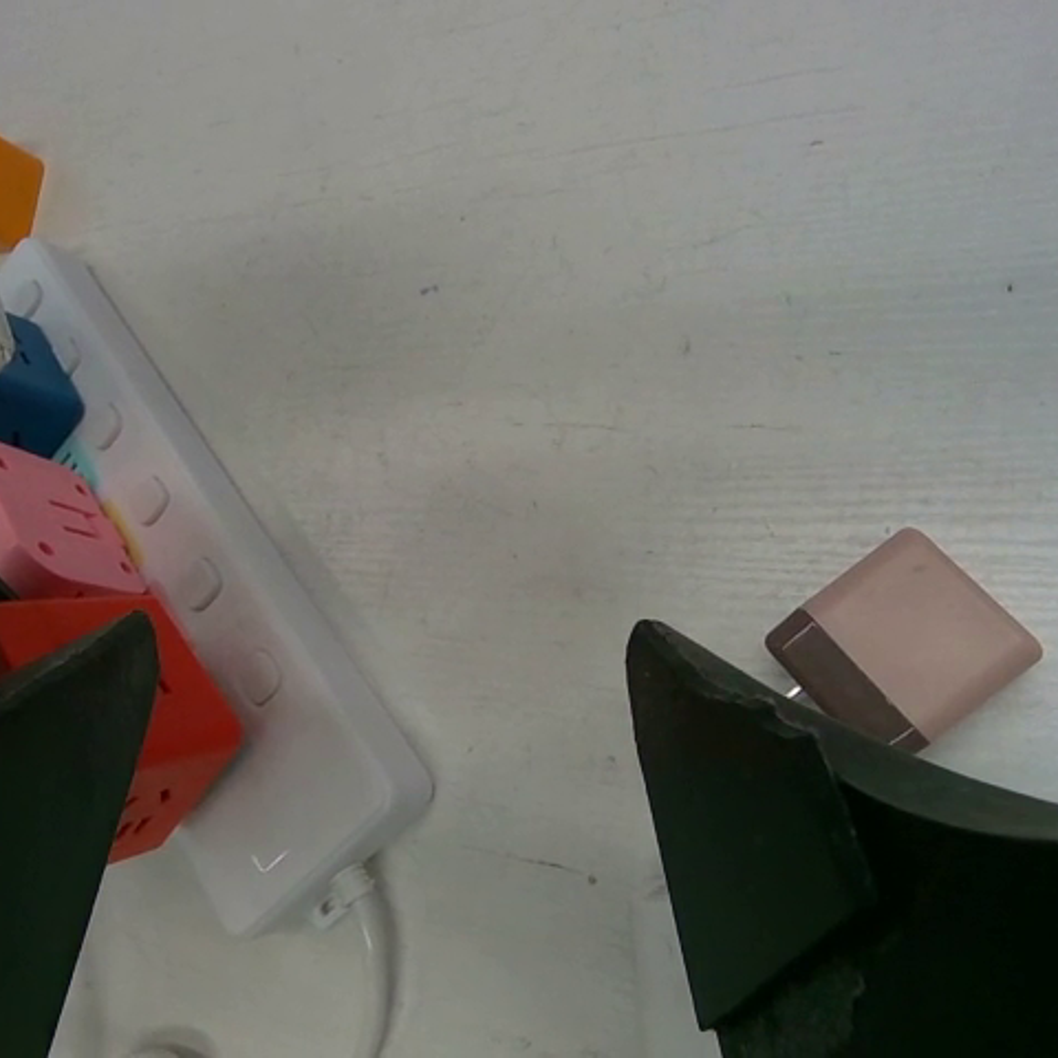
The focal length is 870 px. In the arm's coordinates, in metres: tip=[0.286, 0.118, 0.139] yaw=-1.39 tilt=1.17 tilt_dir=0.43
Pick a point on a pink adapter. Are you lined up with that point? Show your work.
Pink adapter: pixel (36, 523)
Spot straight below the gripper: (610, 680)
Error right in the image ≈ -0.163 m
Error up in the image ≈ 0.048 m
Image right, in the arm's axes = (cos(yaw), sin(yaw)) = (cos(-1.39), sin(-1.39)) = (0.180, -0.984)
Image up, in the arm's axes = (-sin(yaw), cos(yaw)) = (0.984, 0.180)
Move = error right × image right + error up × image up = -0.163 × (0.180, -0.984) + 0.048 × (0.984, 0.180) = (0.018, 0.169) m
New position = tip + move = (0.286, 0.118) + (0.018, 0.169) = (0.304, 0.287) m
Distance to move = √(0.018² + 0.169²) = 0.170 m
Lined up (within 0.02 m)? 0.170 ≥ 0.02, so no
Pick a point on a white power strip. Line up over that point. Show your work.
White power strip: pixel (329, 781)
Spot straight below the gripper: (610, 680)
Error right in the image ≈ -0.079 m
Error up in the image ≈ -0.030 m
Image right, in the arm's axes = (cos(yaw), sin(yaw)) = (cos(-1.39), sin(-1.39)) = (0.180, -0.984)
Image up, in the arm's axes = (-sin(yaw), cos(yaw)) = (0.984, 0.180)
Move = error right × image right + error up × image up = -0.079 × (0.180, -0.984) + (-0.030) × (0.984, 0.180) = (-0.044, 0.072) m
New position = tip + move = (0.286, 0.118) + (-0.044, 0.072) = (0.242, 0.190) m
Distance to move = √((-0.044)² + 0.072²) = 0.084 m
Lined up before the move (within 0.02 m)? 0.084 ≥ 0.02, so no
